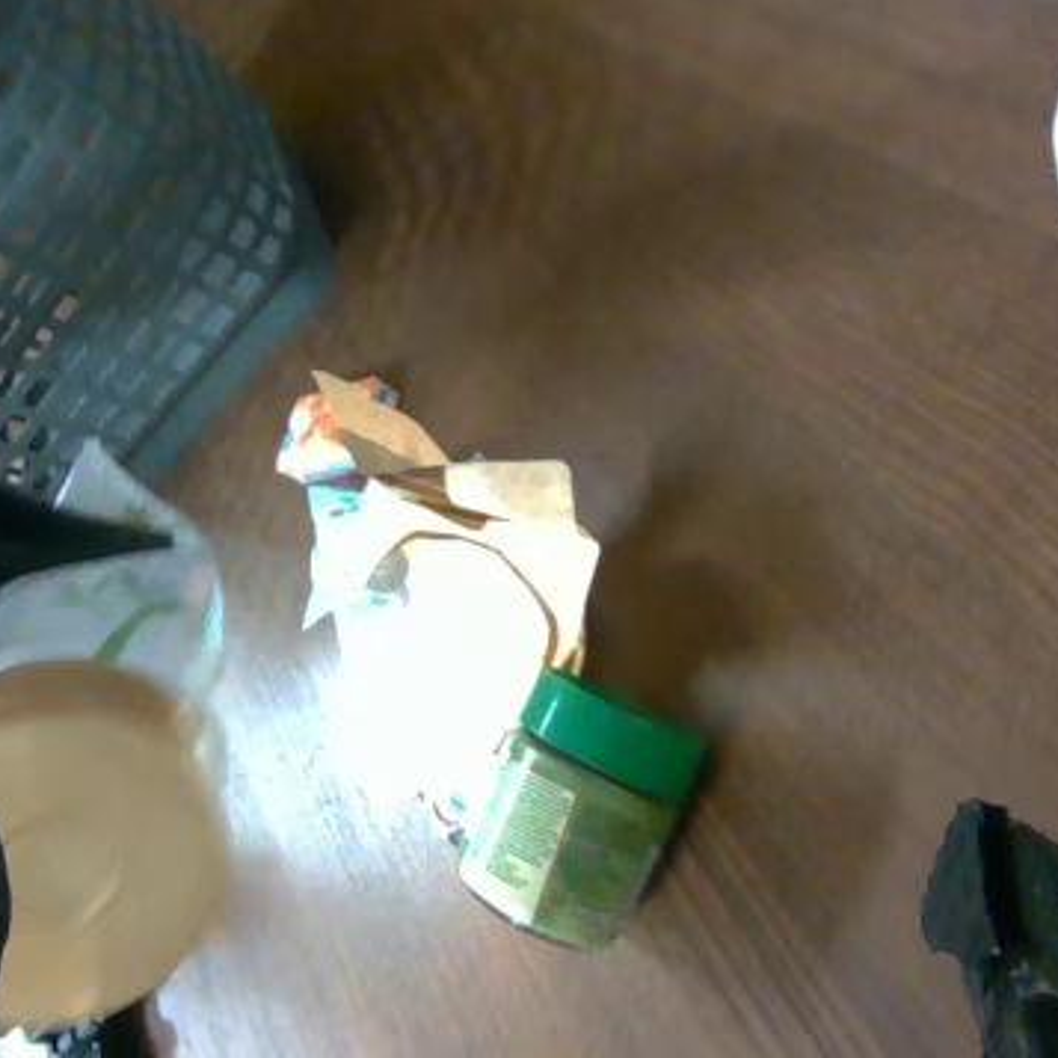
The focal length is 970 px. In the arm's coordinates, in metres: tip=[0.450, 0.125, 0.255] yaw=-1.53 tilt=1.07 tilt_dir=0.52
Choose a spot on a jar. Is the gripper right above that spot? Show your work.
Jar: at (603, 763)
Going straight down, the gripper lands at: (1049, 956)
Gap right in the picture ≈ -0.112 m
Gap up in the picture ≈ 0.063 m
Picture right, in the arm's axes = (cos(yaw), sin(yaw)) = (cos(-1.53), sin(-1.53)) = (0.041, -0.999)
Picture up, in the arm's axes = (-sin(yaw), cos(yaw)) = (0.999, 0.041)
Move = gap right * picture right + gap up * picture up = -0.112 * (0.041, -0.999) + 0.063 * (0.999, 0.041) = (0.058, 0.114) m
New position = tip + move = (0.450, 0.125) + (0.058, 0.114) = (0.508, 0.239) m
Length of the move = sqrt(0.058^2 + 0.114^2) = 0.128 m
Lined up (within 0.02 m)? 0.128 >= 0.02, so no
